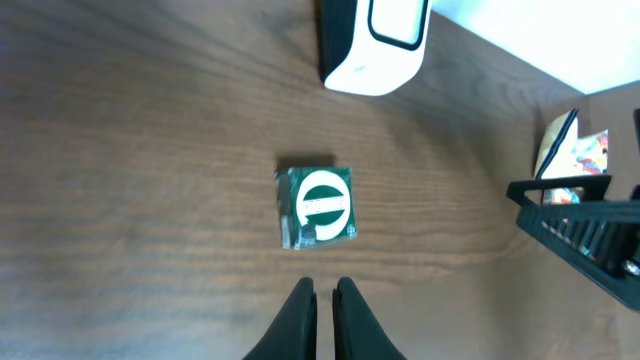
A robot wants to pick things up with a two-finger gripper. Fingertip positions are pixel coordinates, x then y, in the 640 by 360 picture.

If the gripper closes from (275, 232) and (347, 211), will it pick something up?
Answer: Yes

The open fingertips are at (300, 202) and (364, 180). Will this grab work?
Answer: No

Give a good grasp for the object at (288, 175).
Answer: [[315, 256], [317, 157]]

